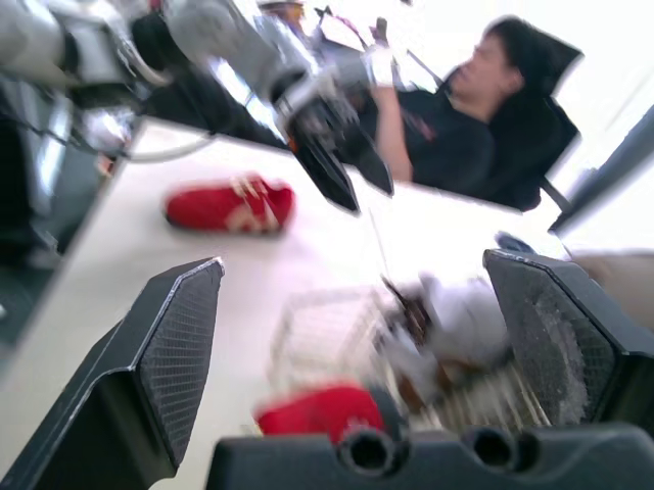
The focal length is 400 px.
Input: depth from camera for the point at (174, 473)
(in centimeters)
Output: 7.2 centimeters
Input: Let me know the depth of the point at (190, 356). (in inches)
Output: 3.1 inches
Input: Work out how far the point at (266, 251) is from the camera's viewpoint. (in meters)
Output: 0.521 meters
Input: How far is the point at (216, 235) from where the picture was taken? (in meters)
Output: 0.513 meters
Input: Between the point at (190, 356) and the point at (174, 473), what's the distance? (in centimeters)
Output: 2.1 centimeters
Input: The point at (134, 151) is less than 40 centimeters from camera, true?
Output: no
